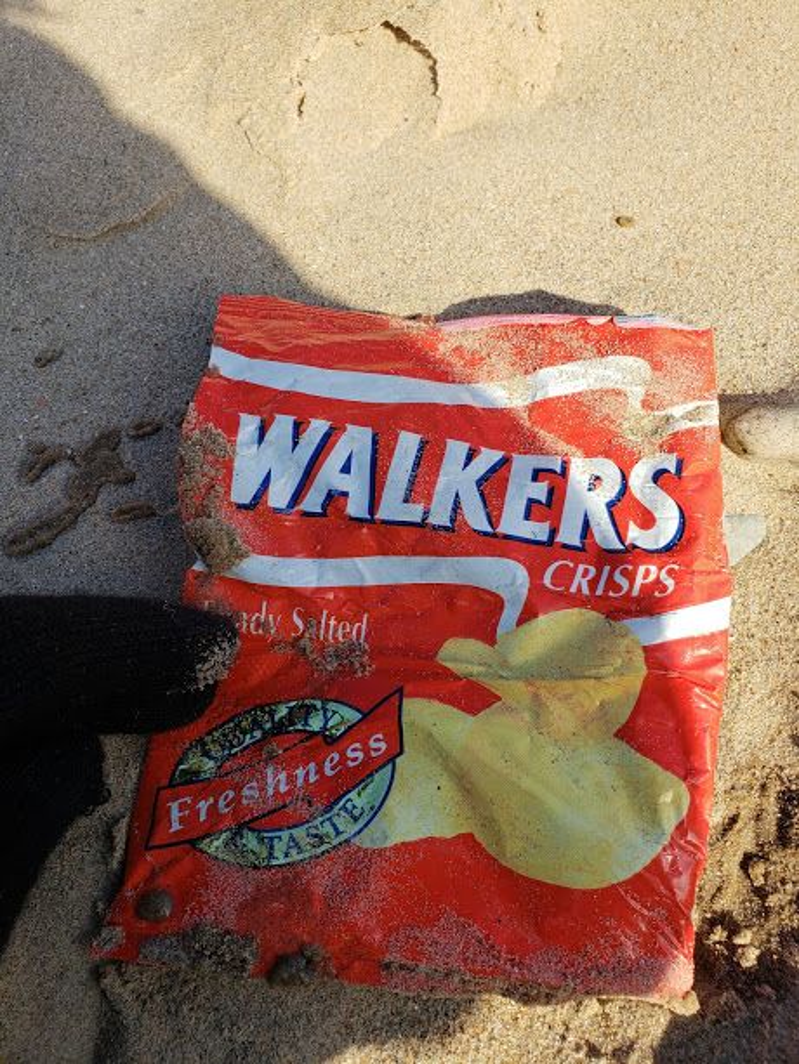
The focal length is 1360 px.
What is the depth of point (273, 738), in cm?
32.8
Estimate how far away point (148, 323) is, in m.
0.392
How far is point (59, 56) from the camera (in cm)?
42.8
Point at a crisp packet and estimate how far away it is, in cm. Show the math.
Location: (447, 656)
Edge pixels: (389, 985), (499, 318)
Span in the image = sqrt((499 - 389)^2 + (985 - 318)^2) = 676 px
Real span ≈ 16.5 cm
Distance from the camera = focal length * real span / span in the image = 1360 * 16.5 / 676 = 33.2 cm
